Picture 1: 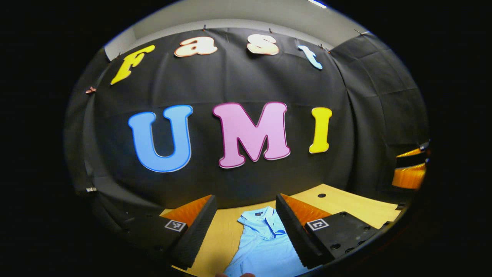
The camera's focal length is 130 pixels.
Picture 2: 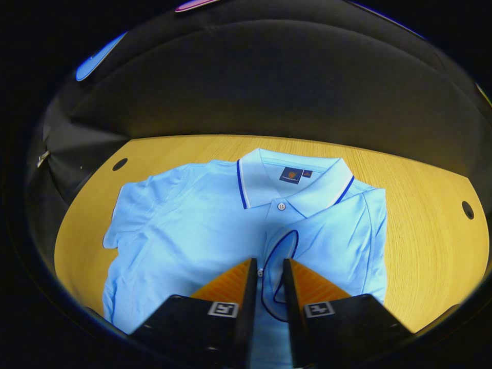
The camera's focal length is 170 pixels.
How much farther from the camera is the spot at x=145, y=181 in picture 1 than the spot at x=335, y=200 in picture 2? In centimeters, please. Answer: 27.3cm.
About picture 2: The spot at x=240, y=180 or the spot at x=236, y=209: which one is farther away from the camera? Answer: The spot at x=240, y=180.
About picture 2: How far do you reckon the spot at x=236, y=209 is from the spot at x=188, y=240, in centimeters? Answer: 7.2cm.
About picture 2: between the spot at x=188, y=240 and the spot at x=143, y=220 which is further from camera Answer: The spot at x=143, y=220.
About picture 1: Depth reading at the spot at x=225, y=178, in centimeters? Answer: 56.1cm.
